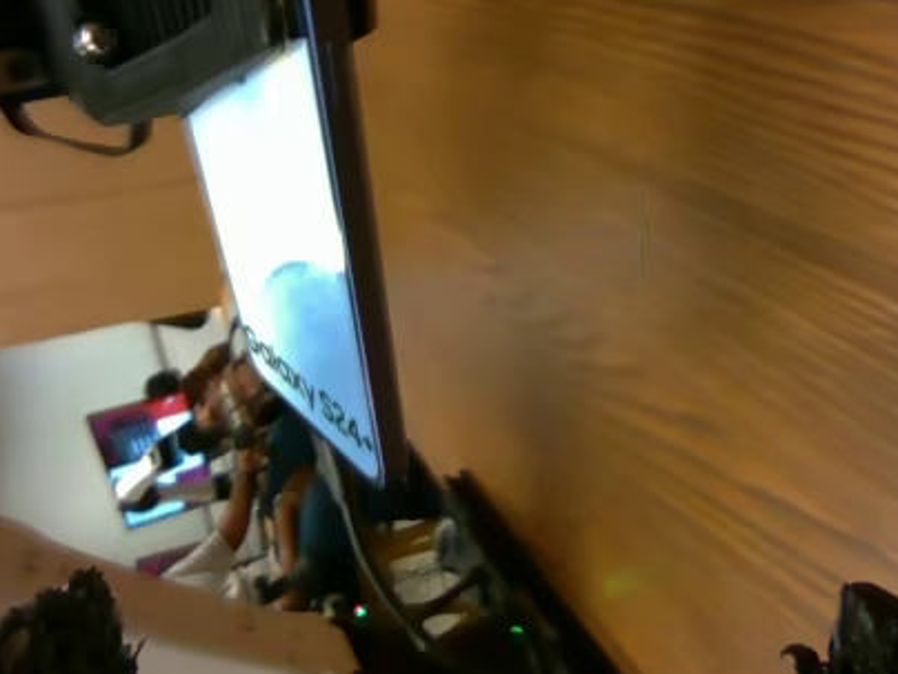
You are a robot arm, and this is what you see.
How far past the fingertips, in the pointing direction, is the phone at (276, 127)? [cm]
Looks like 6.3 cm.
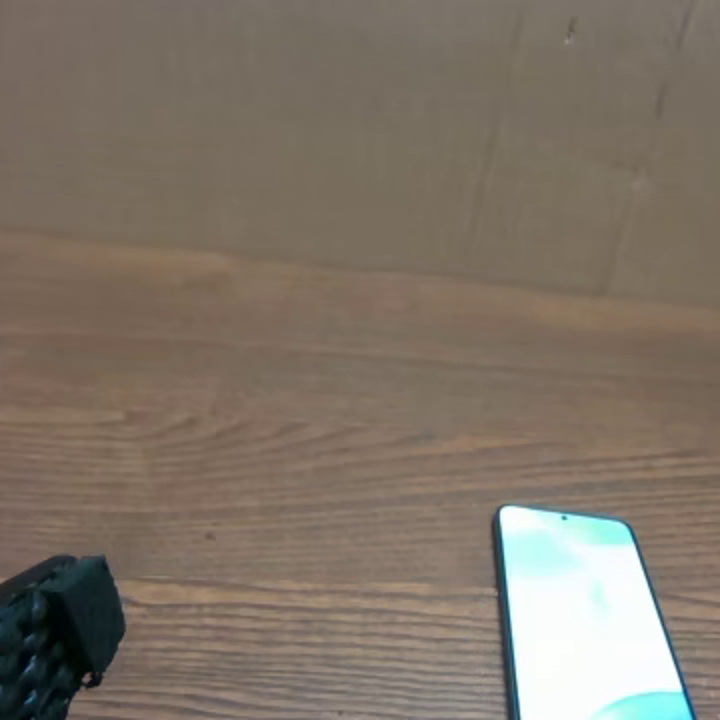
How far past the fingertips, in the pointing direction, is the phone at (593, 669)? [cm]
Looks like 11.8 cm.
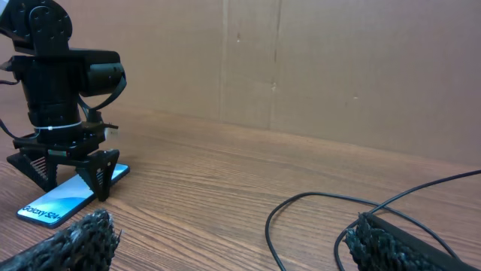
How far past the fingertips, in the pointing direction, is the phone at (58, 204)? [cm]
Looks like 21.4 cm.
